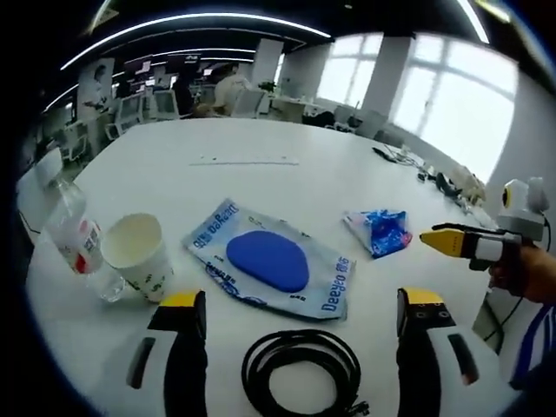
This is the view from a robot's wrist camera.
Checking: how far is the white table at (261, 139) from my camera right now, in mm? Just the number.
621
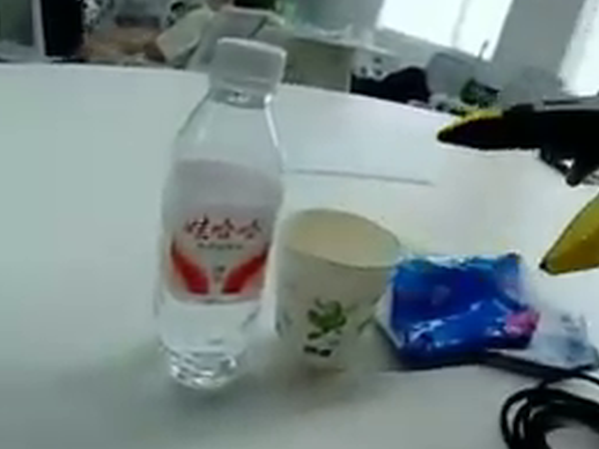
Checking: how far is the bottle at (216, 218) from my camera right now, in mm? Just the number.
211
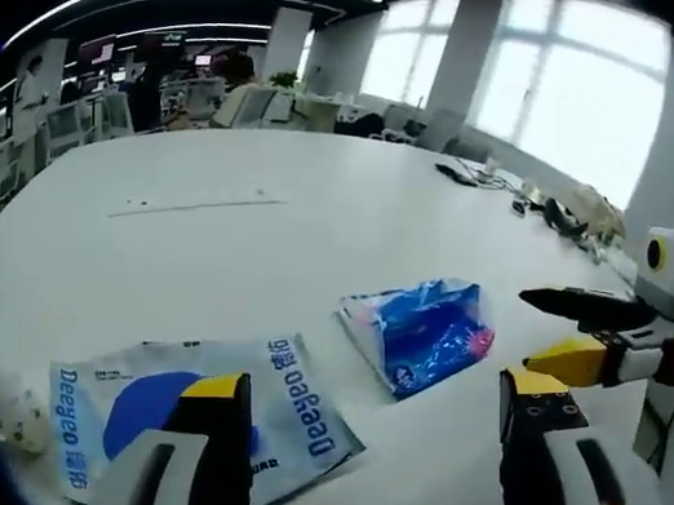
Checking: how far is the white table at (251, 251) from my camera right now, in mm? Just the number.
306
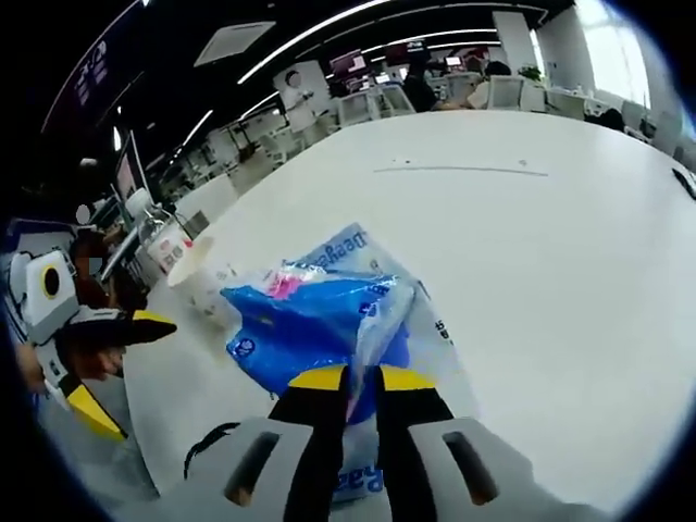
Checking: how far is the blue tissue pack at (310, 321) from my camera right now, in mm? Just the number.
125
